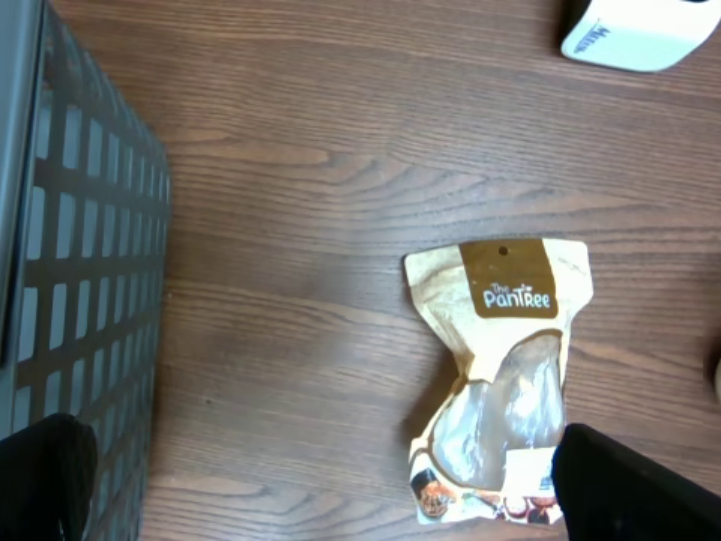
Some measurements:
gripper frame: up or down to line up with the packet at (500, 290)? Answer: Down.
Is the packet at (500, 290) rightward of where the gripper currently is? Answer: Yes.
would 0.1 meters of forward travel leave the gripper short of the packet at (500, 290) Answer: Yes.
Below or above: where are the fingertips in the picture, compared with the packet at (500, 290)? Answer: Below.
